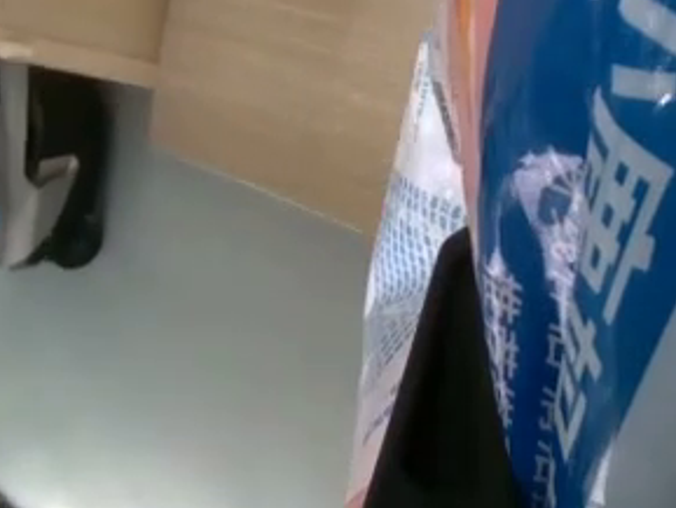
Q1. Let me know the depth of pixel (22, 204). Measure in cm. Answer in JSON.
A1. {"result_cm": 162.7}

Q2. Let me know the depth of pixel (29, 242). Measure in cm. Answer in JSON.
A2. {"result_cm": 163.7}

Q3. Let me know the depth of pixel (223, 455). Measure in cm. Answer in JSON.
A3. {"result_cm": 162.9}

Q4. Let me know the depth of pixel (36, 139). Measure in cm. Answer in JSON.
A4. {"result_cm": 162.1}

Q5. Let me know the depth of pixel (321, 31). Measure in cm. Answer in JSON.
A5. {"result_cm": 53.9}

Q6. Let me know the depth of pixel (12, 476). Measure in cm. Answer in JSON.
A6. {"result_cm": 218.8}

